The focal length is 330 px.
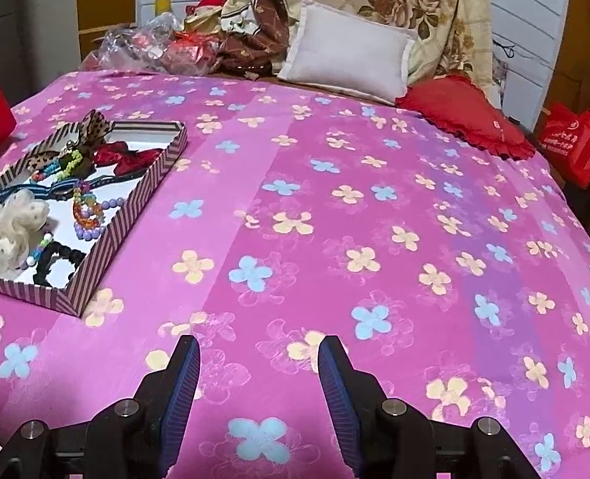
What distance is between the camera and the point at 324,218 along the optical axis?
37.2 centimetres

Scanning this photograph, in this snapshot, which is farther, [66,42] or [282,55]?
[66,42]

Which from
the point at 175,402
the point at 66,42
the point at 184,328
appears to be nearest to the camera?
the point at 175,402

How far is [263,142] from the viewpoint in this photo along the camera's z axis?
50.1 cm

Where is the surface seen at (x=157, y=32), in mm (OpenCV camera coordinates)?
(-445, -734, 899)

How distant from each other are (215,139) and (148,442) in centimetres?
48.6

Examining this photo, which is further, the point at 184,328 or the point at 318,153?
the point at 318,153

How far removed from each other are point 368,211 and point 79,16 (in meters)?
1.602

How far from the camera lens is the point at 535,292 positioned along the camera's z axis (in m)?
0.340

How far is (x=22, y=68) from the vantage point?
37.39 inches

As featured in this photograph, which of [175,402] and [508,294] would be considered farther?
[508,294]

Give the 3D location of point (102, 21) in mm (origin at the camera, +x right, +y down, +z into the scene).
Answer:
(-816, -1014, 1044)

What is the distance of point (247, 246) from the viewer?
31.8 centimetres

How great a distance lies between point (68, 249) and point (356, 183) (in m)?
0.365

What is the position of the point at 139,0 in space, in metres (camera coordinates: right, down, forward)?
(-0.612, -1.043, 1.002)

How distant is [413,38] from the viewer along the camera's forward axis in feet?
3.209

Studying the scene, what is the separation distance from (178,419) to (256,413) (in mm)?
139

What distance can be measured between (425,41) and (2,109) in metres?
1.241

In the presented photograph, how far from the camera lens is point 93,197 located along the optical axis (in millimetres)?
335

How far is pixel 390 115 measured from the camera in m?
0.703

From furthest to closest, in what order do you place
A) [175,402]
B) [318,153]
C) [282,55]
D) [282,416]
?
[282,55]
[318,153]
[282,416]
[175,402]

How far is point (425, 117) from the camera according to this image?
0.775 metres

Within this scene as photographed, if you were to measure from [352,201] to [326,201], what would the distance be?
36 mm
